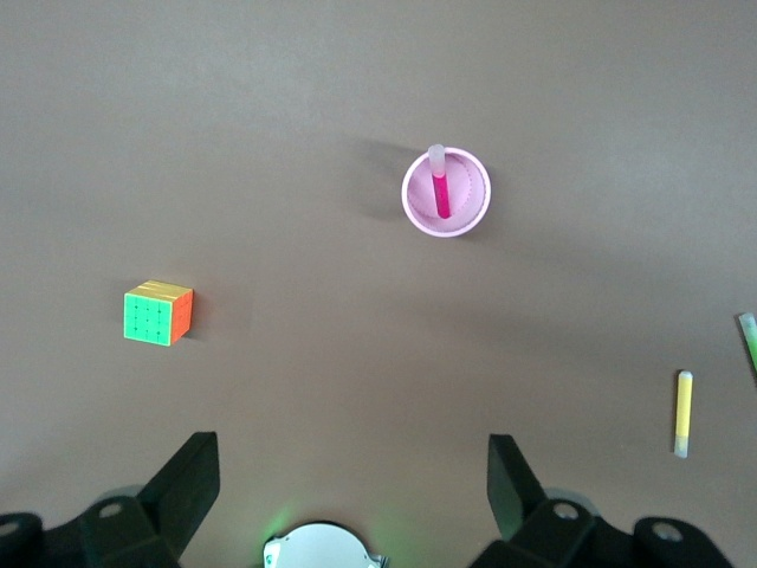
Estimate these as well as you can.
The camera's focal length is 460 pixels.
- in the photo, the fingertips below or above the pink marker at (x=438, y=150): below
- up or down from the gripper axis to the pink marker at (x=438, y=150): up
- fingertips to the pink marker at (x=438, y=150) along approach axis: 293mm
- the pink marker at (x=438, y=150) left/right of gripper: right
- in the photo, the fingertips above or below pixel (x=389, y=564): above
